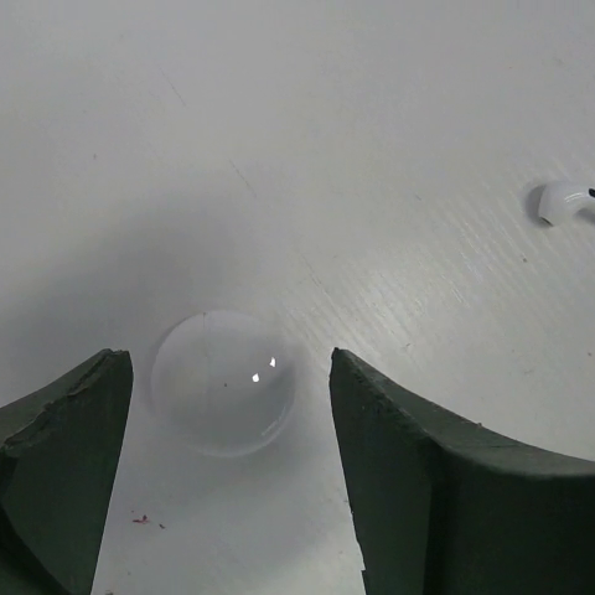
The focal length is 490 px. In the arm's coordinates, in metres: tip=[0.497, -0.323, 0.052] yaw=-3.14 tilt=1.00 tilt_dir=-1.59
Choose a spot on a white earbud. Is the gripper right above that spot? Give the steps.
White earbud: at (564, 198)
Going straight down, the gripper lands at: (226, 361)
Offset right in the image ≈ 0.124 m
Offset up in the image ≈ 0.060 m
Image right, in the arm's axes = (cos(yaw), sin(yaw)) = (cos(-3.14), sin(-3.14)) = (-1.000, -0.002)
Image up, in the arm's axes = (-sin(yaw), cos(yaw)) = (0.002, -1.000)
Move = offset right × image right + offset up × image up = 0.124 × (-1.000, -0.002) + 0.060 × (0.002, -1.000) = (-0.124, -0.060) m
New position = tip + move = (0.497, -0.323) + (-0.124, -0.060) = (0.373, -0.383) m
Length of the move = √((-0.124)² + (-0.060)²) = 0.138 m
Lined up (within 0.02 m)? 0.138 ≥ 0.02, so no
